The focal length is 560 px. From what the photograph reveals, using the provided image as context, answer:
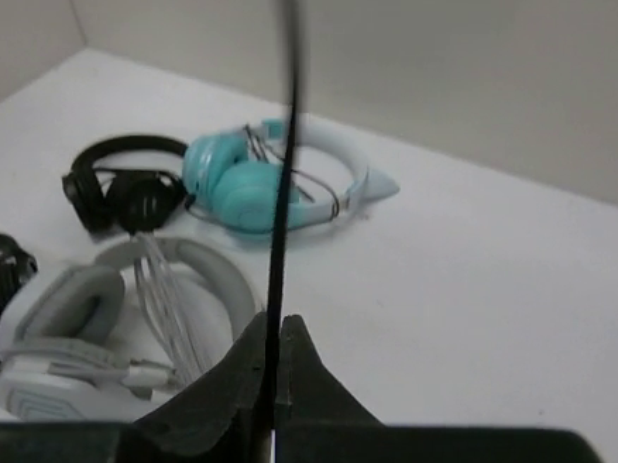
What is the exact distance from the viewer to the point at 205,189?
1.904ft

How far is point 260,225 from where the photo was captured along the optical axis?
56.1 cm

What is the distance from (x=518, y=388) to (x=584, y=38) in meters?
0.328

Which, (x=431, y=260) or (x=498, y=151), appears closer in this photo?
(x=431, y=260)

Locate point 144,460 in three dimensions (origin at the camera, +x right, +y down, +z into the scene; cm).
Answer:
(-1.1, 1.5, 3.6)

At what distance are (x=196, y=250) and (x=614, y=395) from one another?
38.9 centimetres

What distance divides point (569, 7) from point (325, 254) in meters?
0.325

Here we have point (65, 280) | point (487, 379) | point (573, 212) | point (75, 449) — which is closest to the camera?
point (75, 449)

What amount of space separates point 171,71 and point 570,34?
553 mm

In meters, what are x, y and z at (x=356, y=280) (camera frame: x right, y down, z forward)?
(0.047, 0.049, 0.555)

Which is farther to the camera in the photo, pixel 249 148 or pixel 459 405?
pixel 249 148

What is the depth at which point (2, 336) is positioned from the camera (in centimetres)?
43.0

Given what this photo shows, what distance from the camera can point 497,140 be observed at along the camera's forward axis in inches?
25.19

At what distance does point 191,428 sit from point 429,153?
651 mm

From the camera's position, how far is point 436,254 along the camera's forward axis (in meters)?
0.576

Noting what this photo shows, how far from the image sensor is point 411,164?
0.677 m

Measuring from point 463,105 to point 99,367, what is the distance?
47.1cm

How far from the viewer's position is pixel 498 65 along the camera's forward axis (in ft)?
1.909

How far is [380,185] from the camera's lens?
0.634 meters

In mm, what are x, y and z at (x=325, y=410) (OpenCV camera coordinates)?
(2, 27, 82)

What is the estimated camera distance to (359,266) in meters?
0.567

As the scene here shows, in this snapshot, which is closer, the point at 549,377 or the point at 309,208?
the point at 549,377

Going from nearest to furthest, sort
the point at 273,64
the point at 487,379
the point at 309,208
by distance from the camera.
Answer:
the point at 487,379 → the point at 309,208 → the point at 273,64
